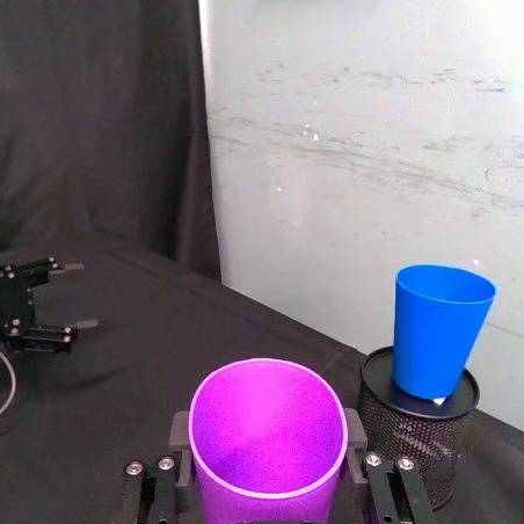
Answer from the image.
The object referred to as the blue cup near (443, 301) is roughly 3.8 inches long.
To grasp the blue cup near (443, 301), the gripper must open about 2.1 inches.
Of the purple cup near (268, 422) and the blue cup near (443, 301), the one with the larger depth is the blue cup.
